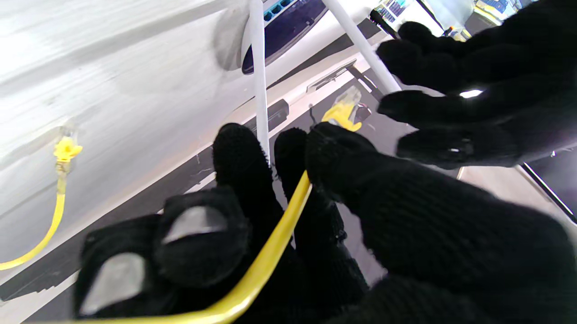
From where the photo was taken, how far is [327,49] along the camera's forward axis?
713mm

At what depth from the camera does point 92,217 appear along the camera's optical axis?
402mm

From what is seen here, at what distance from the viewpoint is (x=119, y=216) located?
420 mm

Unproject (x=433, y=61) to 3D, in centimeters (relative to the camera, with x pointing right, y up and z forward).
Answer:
(9.2, 6.3, 15.1)

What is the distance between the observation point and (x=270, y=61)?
0.380 m

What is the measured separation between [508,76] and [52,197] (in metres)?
0.423

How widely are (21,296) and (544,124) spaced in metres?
0.620

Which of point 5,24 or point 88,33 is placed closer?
point 5,24

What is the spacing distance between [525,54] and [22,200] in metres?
0.416

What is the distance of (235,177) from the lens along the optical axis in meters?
0.118

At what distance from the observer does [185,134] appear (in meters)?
0.426

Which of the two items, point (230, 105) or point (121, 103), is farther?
point (230, 105)

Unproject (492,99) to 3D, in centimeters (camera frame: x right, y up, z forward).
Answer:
(11.3, 3.5, 13.3)

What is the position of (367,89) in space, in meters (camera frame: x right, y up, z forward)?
(0.251, 0.225, 0.751)

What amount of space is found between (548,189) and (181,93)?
4.152ft

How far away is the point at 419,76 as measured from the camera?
0.156 meters

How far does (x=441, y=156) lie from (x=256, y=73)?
17.7cm

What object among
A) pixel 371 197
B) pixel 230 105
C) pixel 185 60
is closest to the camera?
pixel 371 197

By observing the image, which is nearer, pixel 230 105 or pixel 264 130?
pixel 264 130

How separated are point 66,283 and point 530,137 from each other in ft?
1.899

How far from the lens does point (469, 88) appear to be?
5.84 inches

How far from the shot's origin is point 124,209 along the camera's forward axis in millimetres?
426

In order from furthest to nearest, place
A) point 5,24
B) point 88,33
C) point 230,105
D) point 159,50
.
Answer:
point 230,105 → point 159,50 → point 88,33 → point 5,24
